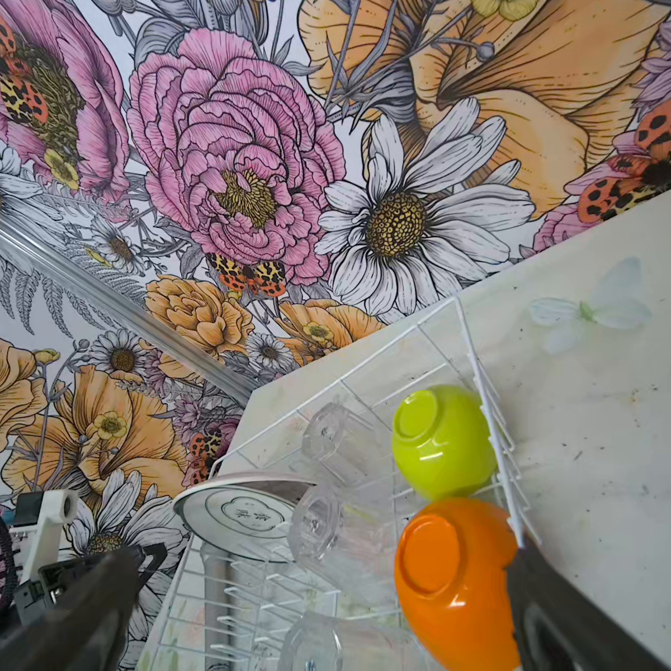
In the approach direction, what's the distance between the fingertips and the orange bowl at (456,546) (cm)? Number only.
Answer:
11.6
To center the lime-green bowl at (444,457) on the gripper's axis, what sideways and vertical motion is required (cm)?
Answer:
right: 11.2, down: 13.4
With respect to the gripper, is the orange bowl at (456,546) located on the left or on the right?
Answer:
right
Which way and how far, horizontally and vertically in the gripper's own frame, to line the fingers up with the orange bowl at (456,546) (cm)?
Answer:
right: 9.7, down: 14.2
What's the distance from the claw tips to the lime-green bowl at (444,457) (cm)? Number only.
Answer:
26.0
